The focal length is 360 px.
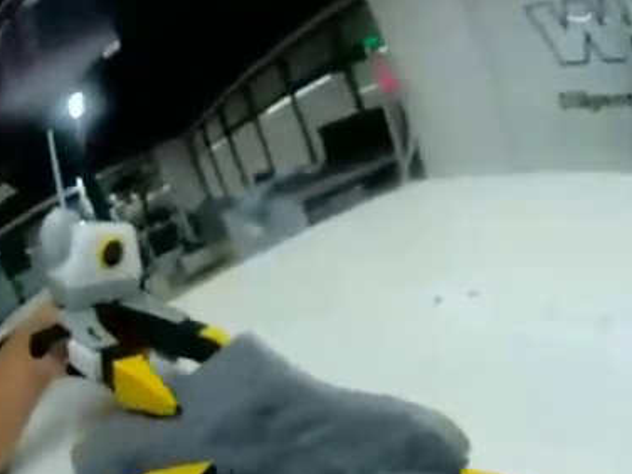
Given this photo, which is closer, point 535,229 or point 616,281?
point 616,281

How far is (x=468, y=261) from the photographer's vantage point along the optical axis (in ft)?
1.202

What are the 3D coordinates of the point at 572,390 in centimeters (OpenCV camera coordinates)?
(14.7, 7.9, 15.1)

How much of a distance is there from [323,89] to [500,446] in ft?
13.546

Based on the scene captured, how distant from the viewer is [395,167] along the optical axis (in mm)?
2591

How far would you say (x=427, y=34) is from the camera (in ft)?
6.913

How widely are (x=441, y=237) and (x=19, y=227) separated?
5.574 meters

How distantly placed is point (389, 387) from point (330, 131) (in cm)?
365.0

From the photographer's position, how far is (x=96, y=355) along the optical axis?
0.653 feet

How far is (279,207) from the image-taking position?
2249 mm

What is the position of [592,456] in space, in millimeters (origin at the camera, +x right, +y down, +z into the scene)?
(133, 95, 106)

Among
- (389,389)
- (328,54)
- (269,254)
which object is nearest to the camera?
(389,389)

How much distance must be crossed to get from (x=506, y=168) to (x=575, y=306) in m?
2.292

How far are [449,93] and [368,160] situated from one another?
760 millimetres

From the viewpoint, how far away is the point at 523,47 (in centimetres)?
179.5

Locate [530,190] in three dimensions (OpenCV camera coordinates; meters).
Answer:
(0.391, -0.103, 0.575)

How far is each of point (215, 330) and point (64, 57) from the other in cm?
53.2

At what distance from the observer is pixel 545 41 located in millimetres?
1674

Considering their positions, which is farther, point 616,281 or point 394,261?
point 394,261

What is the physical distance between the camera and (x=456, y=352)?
0.228 m

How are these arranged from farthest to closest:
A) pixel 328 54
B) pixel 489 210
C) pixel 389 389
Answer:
pixel 328 54
pixel 489 210
pixel 389 389

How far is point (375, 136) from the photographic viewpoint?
3205 millimetres

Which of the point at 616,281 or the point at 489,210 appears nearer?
the point at 616,281
